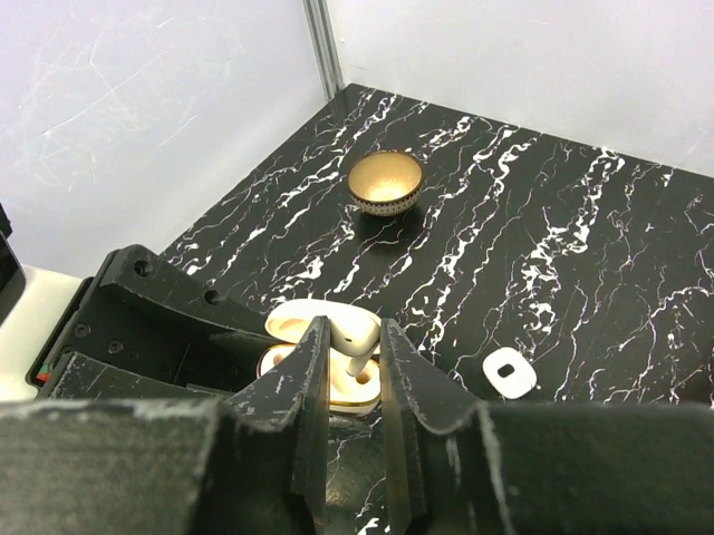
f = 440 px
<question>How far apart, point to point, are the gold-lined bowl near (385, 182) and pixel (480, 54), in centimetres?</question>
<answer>~26.3 centimetres</answer>
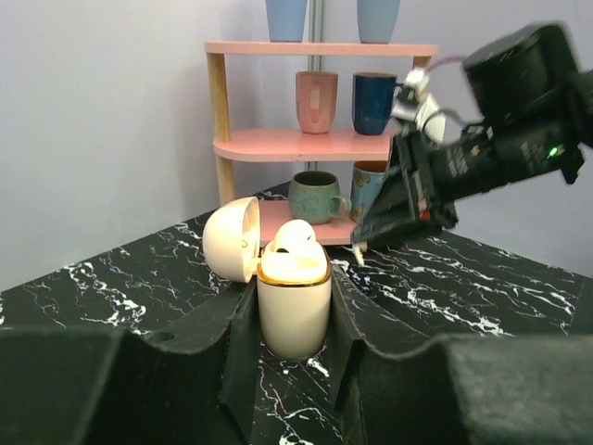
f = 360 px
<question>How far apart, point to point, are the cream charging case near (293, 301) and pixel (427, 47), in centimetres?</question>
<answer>~61.5 centimetres</answer>
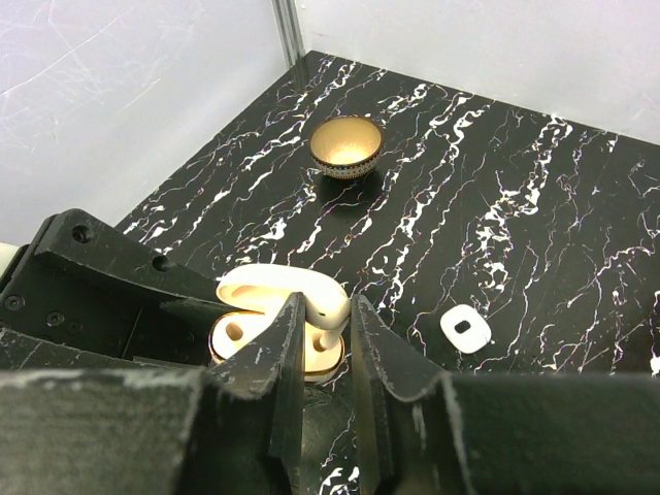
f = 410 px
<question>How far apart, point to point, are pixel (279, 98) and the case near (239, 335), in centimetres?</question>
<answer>~68.9 centimetres</answer>
